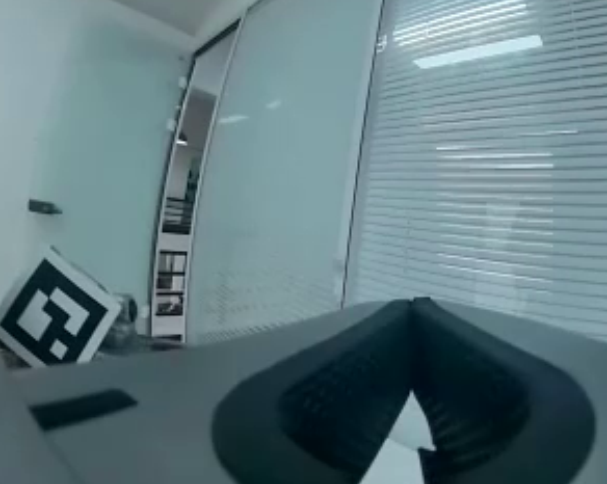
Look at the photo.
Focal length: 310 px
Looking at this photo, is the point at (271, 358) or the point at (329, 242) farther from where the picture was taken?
Of the point at (271, 358) and the point at (329, 242), the one sitting further away is the point at (329, 242).
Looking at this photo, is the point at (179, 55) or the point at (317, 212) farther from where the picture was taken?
Of the point at (179, 55) and the point at (317, 212), the one sitting further away is the point at (179, 55).
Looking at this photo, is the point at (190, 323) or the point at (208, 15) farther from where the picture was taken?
Of the point at (190, 323) and the point at (208, 15), the one sitting further away is the point at (208, 15).
